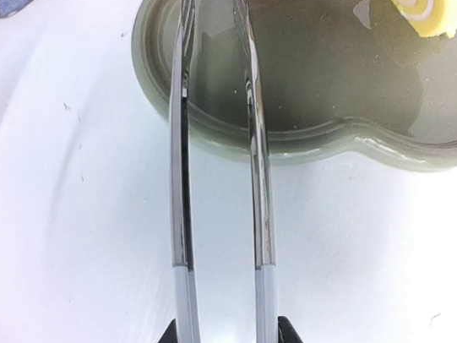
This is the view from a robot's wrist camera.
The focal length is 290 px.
Which of the yellow roll at 428,2 or the bottom tier at 306,137 leaves more empty space between itself and the bottom of the image?
Answer: the yellow roll
In the camera image, which way does the gripper travel when it goes straight from the bottom tier at 306,137 over to the yellow roll at 428,2: left or right?
Answer: right
Which half of the picture (right or left) would you mask so that the bottom tier at 306,137 stays visible?
Answer: left
Pushing a blind up over this picture from the bottom, which disappears first: the bottom tier at 306,137 or the yellow roll at 428,2?
Answer: the bottom tier
